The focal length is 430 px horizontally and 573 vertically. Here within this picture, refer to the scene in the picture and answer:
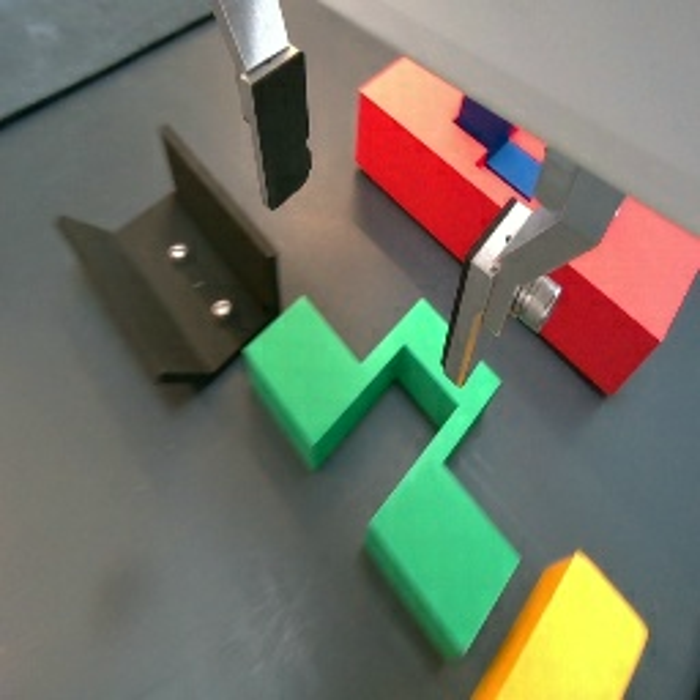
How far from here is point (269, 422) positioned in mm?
261

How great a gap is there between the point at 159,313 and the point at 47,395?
76 millimetres

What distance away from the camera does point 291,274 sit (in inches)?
12.15

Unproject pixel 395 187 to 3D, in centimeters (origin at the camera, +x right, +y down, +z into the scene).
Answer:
(4.2, -9.6, 33.4)

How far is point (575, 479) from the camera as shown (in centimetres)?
25.6

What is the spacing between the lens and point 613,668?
0.599 feet

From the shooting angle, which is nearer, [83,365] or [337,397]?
[337,397]

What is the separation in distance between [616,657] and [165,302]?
288mm

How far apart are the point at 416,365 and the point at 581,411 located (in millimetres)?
116

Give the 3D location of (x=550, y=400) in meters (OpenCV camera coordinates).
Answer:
(0.136, 0.025, 0.277)

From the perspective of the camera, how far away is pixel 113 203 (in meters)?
0.328

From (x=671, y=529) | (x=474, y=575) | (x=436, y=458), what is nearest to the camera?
(x=474, y=575)

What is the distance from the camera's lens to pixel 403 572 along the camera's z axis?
0.667ft

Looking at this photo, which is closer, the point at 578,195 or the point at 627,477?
the point at 578,195

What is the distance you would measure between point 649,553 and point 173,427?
0.281 metres

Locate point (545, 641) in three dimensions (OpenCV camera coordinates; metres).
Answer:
(0.089, 0.096, 0.186)

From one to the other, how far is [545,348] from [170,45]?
0.404 metres

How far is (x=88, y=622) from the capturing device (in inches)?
8.34

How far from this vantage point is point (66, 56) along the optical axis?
1.233 feet

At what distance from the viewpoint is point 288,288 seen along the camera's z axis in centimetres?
30.3

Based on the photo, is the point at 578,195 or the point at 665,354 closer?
the point at 578,195

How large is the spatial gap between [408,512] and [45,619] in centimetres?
18.6

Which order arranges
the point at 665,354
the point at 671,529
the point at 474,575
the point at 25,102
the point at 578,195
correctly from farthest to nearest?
the point at 25,102
the point at 665,354
the point at 671,529
the point at 474,575
the point at 578,195
